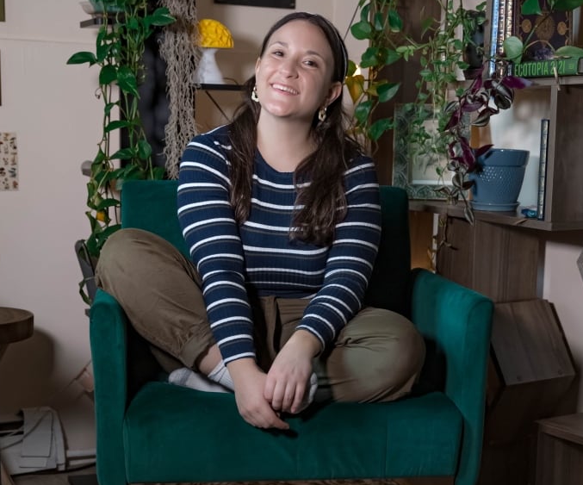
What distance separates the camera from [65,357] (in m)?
2.86

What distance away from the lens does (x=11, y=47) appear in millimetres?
2692

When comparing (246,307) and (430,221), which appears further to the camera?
(430,221)

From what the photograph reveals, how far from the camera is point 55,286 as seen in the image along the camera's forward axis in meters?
2.84

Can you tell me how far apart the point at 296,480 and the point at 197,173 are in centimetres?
64

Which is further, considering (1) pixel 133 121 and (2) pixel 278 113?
(1) pixel 133 121

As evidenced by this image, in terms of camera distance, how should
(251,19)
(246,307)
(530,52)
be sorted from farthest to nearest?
(251,19)
(530,52)
(246,307)

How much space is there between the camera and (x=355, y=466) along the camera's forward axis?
167 cm

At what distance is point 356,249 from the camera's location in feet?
6.11

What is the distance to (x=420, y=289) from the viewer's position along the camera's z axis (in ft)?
6.66

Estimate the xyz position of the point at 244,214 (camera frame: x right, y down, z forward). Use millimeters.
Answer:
(-97, -58, 1858)

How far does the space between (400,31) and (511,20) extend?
421 mm

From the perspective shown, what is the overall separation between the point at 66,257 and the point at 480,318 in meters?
1.56

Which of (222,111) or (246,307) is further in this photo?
(222,111)

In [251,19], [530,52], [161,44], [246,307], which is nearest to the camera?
[246,307]

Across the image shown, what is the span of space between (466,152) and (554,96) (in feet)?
0.87

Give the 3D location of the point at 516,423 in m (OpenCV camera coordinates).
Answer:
(0.58, 0.47, 2.32)

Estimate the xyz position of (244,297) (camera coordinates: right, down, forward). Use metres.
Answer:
(-0.09, 0.11, 1.76)

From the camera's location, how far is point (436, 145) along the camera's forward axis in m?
2.41

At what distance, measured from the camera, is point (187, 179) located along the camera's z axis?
6.12 feet

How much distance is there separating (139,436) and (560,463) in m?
1.12

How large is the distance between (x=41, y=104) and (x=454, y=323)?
61.4 inches

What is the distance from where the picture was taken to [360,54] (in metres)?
3.08
